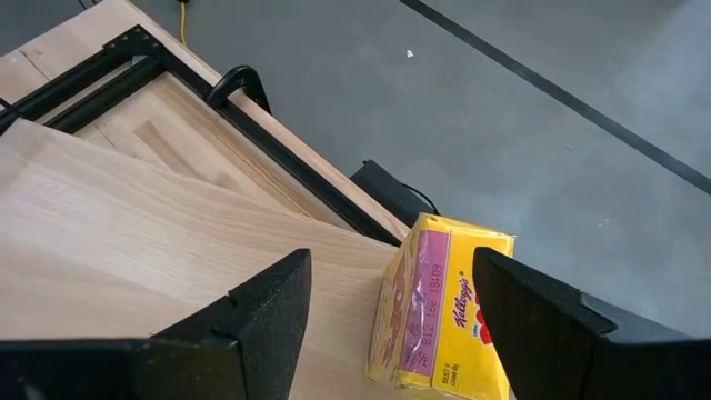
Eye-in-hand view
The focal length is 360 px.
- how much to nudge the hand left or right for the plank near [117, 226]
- left by 19.7 cm
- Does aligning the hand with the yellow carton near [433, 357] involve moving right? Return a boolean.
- true
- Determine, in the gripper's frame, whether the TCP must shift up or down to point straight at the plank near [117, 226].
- down
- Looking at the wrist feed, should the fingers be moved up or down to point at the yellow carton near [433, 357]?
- down
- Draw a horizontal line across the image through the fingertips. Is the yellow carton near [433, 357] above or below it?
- below
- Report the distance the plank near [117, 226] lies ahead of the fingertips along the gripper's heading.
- 15.2 cm
